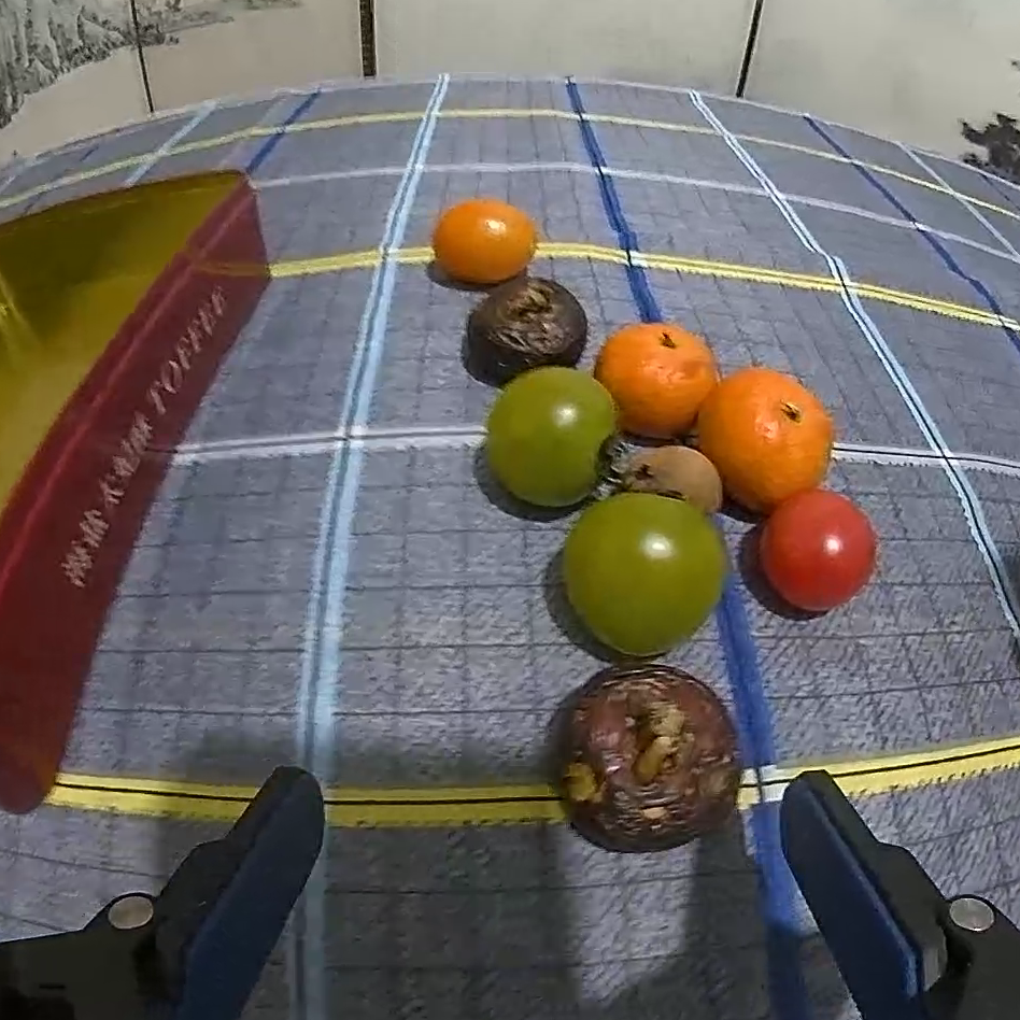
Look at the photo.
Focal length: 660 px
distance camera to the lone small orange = 216 mm
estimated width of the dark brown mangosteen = 37 mm
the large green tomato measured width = 36 mm
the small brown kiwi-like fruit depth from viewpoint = 161 mm
